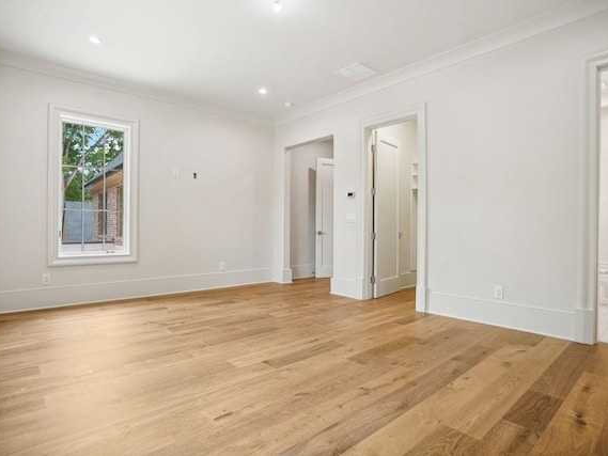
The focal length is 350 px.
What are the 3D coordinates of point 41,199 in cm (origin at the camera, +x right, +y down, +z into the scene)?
(-307, -33, 399)

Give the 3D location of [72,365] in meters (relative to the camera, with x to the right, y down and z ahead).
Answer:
(-1.61, 0.96, 2.38)

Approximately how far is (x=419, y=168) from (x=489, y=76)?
112 centimetres

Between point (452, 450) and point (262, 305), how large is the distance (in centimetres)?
302

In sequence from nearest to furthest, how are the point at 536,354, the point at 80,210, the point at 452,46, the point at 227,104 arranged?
the point at 536,354, the point at 452,46, the point at 80,210, the point at 227,104

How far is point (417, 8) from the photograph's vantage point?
9.90 feet

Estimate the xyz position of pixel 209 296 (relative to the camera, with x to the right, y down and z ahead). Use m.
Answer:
(-1.32, 0.96, 4.86)

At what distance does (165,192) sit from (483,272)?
13.7 feet

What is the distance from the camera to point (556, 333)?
10.2 ft

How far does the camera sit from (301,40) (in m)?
3.52

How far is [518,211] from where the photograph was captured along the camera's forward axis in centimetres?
335

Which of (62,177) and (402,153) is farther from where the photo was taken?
(402,153)

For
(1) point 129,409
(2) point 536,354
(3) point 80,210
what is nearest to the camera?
(1) point 129,409

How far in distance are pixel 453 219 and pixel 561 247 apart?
982 mm

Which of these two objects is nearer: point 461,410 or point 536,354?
point 461,410

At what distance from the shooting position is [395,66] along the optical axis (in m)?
4.13

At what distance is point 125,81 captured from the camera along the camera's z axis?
448 cm

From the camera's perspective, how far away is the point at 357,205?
15.9 ft

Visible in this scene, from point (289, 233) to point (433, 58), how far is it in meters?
3.47

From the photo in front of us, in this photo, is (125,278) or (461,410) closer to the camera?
(461,410)

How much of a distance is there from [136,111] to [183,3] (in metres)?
2.22

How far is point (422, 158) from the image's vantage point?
4.04 meters

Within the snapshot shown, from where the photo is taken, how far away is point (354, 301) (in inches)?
181
